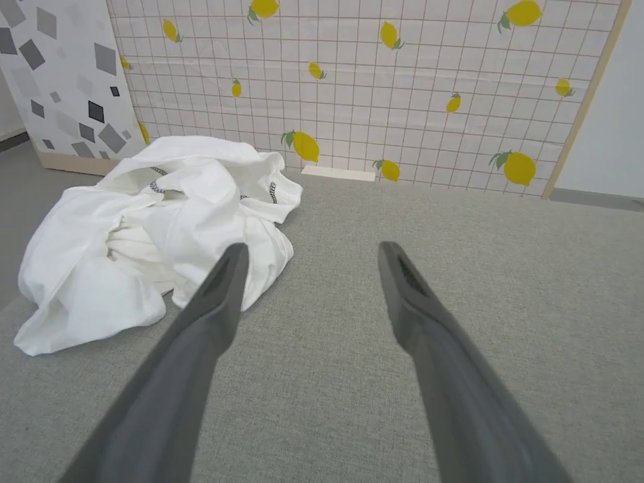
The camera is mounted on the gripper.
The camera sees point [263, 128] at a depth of 979 mm.
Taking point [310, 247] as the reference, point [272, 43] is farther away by 486 mm.
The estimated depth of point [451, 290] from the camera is 298 mm.
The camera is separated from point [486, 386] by 67 mm.
